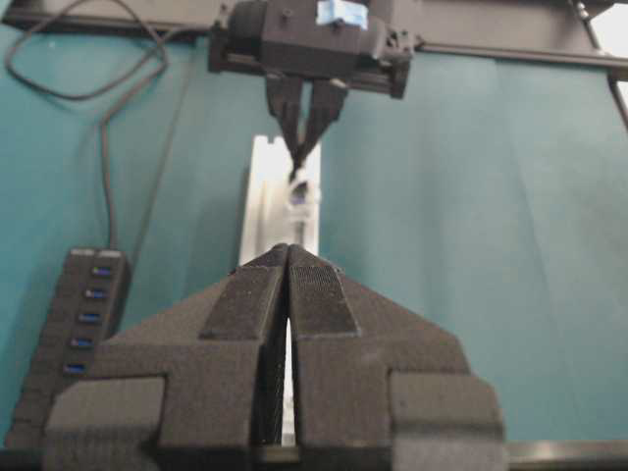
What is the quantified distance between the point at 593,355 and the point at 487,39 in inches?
15.62

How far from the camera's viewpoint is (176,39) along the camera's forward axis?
679 mm

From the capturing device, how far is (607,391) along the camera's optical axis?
442 mm

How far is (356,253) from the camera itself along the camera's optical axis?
1.656 feet

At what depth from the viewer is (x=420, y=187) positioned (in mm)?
555

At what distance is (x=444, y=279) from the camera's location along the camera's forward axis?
49.4 centimetres

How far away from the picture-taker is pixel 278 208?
1.684 ft

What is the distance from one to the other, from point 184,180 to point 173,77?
0.150 meters

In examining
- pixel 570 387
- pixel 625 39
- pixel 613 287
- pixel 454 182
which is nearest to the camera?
pixel 570 387

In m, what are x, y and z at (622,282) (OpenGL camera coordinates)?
(0.260, -0.041, -0.504)

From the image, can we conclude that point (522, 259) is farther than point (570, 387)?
Yes

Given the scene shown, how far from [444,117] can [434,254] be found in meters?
0.174

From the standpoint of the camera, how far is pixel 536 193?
0.561 meters

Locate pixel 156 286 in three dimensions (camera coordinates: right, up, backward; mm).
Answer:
(-111, -41, -475)

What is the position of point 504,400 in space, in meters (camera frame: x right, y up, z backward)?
(0.140, -0.117, -0.431)

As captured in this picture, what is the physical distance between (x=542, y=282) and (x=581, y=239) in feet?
0.216

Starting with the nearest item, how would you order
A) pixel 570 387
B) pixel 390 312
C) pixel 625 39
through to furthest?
pixel 390 312, pixel 570 387, pixel 625 39

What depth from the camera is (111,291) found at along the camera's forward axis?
1.473 ft

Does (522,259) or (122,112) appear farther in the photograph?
(122,112)

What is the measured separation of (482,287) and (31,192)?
1.253ft

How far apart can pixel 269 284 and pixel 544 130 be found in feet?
1.852

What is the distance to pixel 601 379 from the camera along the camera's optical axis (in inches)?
17.61

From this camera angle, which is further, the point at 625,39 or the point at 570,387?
the point at 625,39
